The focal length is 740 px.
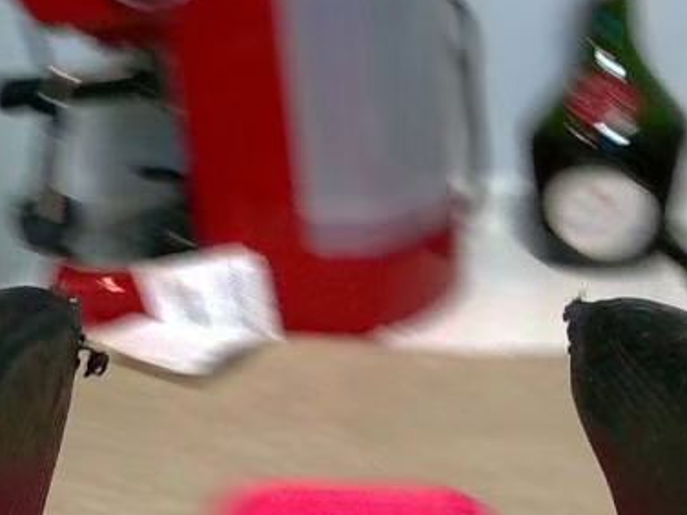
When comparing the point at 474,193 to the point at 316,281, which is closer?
the point at 316,281

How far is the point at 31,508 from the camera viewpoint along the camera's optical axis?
8.1 centimetres

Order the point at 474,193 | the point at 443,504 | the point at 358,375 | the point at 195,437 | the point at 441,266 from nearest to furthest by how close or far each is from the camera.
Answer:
1. the point at 443,504
2. the point at 195,437
3. the point at 358,375
4. the point at 441,266
5. the point at 474,193

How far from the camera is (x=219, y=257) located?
413 mm

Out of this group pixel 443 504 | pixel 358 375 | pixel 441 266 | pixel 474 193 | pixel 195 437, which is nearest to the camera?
pixel 443 504

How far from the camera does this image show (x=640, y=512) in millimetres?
88

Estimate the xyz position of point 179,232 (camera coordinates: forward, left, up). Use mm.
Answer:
(441, 100, 15)

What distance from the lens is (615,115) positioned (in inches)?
17.82

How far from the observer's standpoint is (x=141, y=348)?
406 mm

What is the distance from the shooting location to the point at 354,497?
6.61 inches

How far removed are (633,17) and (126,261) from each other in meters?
0.343

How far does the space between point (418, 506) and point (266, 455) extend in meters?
0.155

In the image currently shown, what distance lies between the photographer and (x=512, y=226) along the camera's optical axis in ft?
1.884

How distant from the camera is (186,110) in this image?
1.307 feet

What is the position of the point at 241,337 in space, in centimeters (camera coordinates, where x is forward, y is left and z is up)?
(41.0, 5.7, -4.5)

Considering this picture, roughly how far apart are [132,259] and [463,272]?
0.717 feet

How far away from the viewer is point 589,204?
0.466 meters

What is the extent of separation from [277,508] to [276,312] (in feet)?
0.835

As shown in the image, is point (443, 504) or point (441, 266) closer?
point (443, 504)

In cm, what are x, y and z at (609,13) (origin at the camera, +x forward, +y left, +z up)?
(45.6, -15.8, 14.6)

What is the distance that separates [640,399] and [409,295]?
13.27 inches

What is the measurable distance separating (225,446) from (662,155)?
0.309 m

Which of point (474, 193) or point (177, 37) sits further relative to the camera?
point (474, 193)
